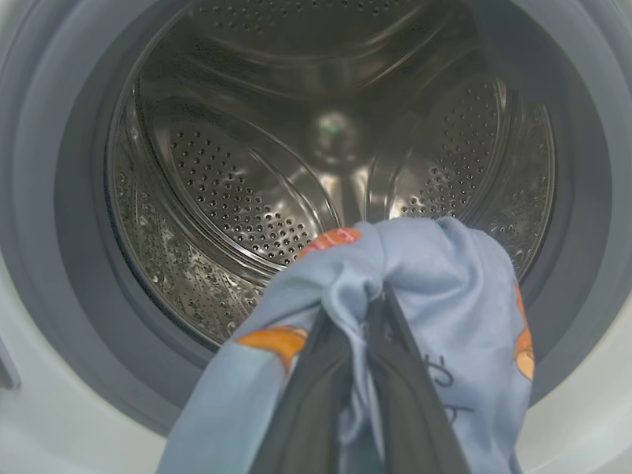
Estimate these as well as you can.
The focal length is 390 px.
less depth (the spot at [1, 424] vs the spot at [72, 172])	spot at [72, 172]
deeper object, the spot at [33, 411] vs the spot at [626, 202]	spot at [33, 411]
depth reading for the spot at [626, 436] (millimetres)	243
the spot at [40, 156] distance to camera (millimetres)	163
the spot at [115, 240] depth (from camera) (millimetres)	252
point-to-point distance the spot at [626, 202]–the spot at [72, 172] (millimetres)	265
